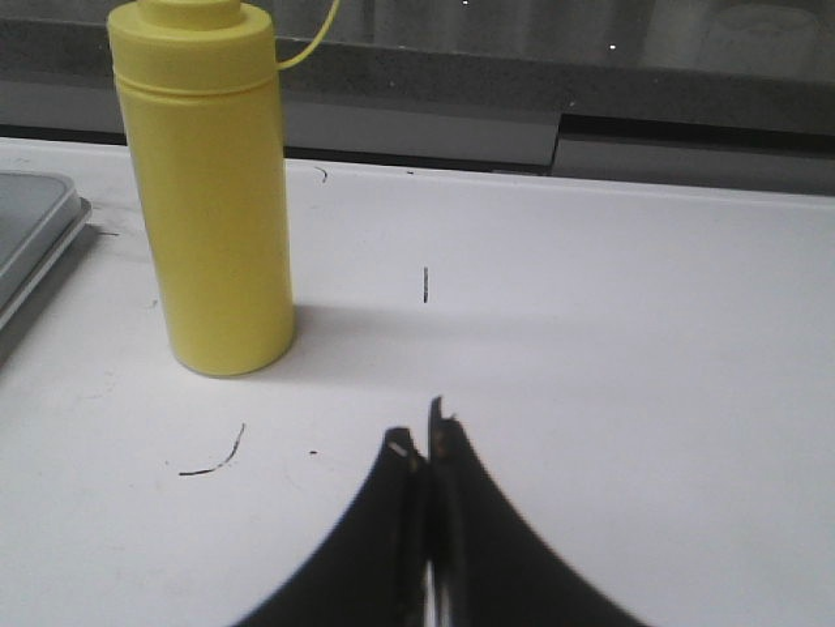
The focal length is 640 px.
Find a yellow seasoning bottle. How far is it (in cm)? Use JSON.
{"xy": [196, 72], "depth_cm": 24.3}
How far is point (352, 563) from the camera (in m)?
0.072
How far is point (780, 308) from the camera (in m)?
0.404
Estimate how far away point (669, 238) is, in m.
0.465
